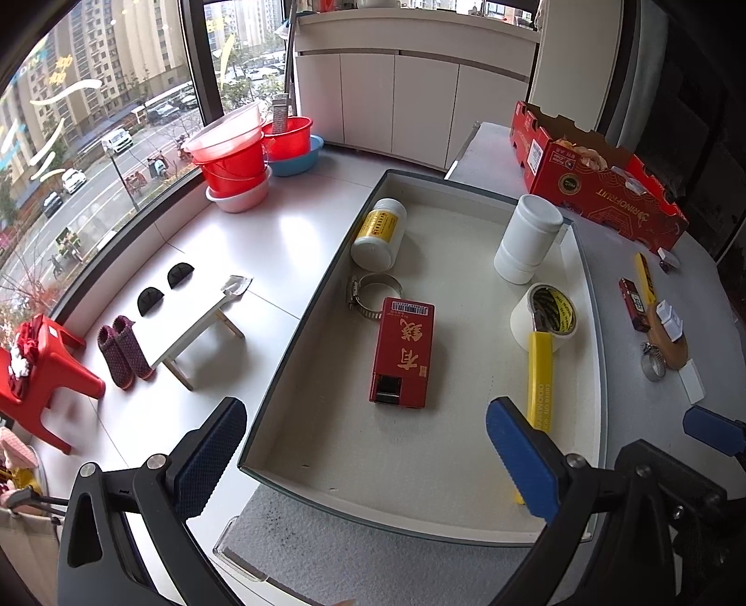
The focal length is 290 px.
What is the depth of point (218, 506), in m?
0.544
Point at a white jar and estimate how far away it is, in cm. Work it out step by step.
Location: (374, 251)
Endpoints: (362, 225), (400, 244)
Apparent size = sqrt((400 - 362)**2 + (244 - 225)**2) = 42 px
Physical size ~ 3.2 cm
Distance from the camera = focal length * physical size / apparent size = 290 * 3.2 / 42 = 22.1 cm
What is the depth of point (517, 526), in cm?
12.5
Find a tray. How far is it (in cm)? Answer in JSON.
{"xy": [425, 472], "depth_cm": 14.8}
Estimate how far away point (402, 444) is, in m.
0.157
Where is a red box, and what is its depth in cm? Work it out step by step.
Location: (405, 333)
Endpoints: (396, 404), (410, 300)
Apparent size = sqrt((410 - 396)**2 + (404 - 300)**2) = 105 px
Physical size ~ 6.6 cm
Distance from the camera = focal length * physical size / apparent size = 290 * 6.6 / 105 = 18.2 cm
